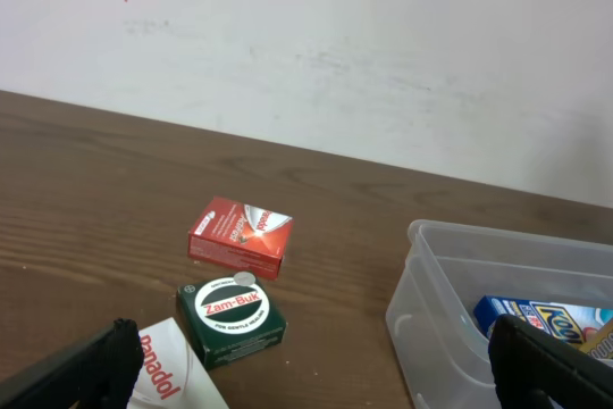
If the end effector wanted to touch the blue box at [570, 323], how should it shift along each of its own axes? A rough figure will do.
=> right: 25 cm; down: 18 cm; forward: 19 cm
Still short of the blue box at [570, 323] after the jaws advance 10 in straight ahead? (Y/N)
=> N
